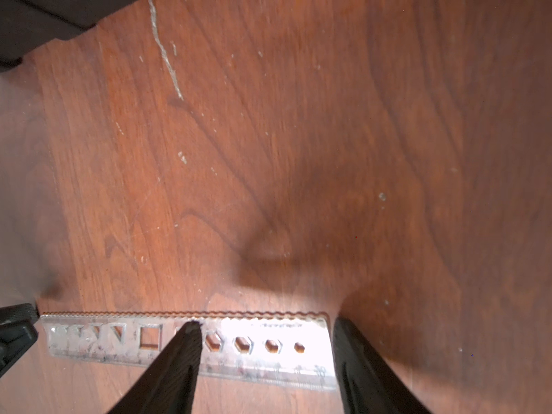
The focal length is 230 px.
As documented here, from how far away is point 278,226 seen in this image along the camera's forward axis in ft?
0.33

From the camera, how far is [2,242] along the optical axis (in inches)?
6.85

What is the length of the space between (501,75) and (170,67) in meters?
0.12

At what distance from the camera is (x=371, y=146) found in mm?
85

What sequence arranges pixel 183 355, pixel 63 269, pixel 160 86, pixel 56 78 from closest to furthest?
pixel 183 355, pixel 160 86, pixel 56 78, pixel 63 269

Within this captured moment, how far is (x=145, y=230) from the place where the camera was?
0.12 metres

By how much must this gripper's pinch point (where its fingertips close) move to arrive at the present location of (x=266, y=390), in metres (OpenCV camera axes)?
(-0.003, 0.034, 0.018)

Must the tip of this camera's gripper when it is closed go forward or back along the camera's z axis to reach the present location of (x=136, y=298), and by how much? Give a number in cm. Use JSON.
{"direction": "forward", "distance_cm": 3.9}

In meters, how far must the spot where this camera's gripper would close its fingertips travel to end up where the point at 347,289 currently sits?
0.04

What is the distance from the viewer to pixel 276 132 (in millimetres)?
95

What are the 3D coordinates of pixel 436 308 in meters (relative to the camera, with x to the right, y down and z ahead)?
(0.058, 0.034, 0.086)

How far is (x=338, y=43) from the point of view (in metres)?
0.08

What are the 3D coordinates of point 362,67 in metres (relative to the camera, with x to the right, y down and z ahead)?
(0.030, -0.046, 0.082)

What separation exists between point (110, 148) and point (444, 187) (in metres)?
0.16

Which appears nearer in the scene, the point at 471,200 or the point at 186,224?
the point at 471,200

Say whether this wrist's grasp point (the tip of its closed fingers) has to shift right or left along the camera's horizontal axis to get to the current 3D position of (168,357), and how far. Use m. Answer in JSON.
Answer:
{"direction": "left", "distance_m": 0.030}

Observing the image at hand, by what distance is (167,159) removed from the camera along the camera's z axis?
4.49 inches

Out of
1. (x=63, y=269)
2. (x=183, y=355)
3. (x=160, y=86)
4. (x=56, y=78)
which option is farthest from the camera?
(x=63, y=269)

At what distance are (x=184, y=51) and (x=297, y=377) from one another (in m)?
0.15

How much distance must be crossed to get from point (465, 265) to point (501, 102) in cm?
4.9

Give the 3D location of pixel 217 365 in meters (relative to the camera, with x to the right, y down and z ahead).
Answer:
(-0.031, 0.077, 0.122)

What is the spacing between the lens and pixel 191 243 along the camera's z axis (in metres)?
0.12

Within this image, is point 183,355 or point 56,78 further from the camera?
point 56,78

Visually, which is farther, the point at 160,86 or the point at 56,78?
the point at 56,78

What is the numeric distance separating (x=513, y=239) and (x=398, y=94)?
5.7 centimetres

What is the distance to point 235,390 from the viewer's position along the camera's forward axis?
121mm

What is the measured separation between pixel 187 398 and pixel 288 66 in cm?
11.0
